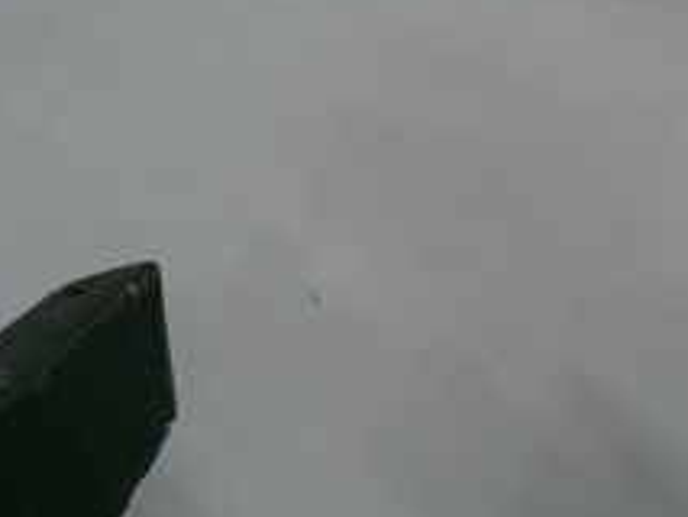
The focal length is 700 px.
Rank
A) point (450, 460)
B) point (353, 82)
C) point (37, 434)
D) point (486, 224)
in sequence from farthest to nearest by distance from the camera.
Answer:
point (353, 82) → point (486, 224) → point (450, 460) → point (37, 434)

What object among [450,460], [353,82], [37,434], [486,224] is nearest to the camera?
[37,434]

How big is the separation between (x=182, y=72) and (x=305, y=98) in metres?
0.03

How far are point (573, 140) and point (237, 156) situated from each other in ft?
0.26

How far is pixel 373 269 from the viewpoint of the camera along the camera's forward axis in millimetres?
148

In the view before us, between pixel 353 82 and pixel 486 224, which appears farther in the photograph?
pixel 353 82

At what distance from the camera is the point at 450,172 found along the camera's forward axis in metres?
0.16

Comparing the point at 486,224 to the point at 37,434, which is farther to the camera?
the point at 486,224

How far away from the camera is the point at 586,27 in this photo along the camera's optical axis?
0.17 meters

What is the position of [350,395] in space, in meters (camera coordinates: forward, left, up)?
(0.136, -0.002, -0.026)

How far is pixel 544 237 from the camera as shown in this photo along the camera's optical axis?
14.7 centimetres

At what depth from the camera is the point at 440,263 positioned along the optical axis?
147mm

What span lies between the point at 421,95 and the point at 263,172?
42 millimetres

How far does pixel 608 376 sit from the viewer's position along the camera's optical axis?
131 millimetres

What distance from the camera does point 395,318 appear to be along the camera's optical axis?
14.3 cm

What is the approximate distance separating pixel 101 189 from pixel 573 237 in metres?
0.11

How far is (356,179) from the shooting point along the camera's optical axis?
0.16 m

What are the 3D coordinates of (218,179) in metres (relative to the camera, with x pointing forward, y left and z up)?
(0.164, 0.028, 0.018)

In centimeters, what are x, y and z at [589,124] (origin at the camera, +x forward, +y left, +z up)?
(15.9, -5.8, 3.2)

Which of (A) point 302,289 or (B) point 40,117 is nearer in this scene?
(A) point 302,289

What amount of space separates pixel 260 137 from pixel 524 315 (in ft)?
0.24

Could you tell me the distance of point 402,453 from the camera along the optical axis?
0.13 m

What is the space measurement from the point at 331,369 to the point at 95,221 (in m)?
0.06
